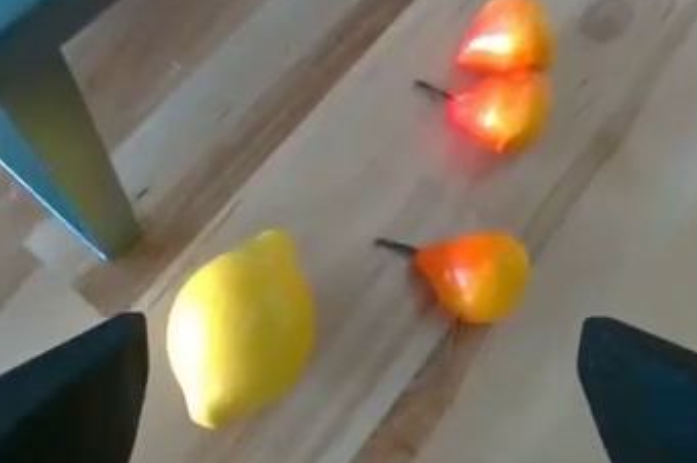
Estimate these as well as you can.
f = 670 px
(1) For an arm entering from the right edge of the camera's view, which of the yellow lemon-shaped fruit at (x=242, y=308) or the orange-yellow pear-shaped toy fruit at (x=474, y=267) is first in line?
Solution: the orange-yellow pear-shaped toy fruit
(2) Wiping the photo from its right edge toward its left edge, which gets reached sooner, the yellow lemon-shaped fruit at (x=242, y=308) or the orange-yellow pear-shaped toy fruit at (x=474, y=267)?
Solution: the orange-yellow pear-shaped toy fruit
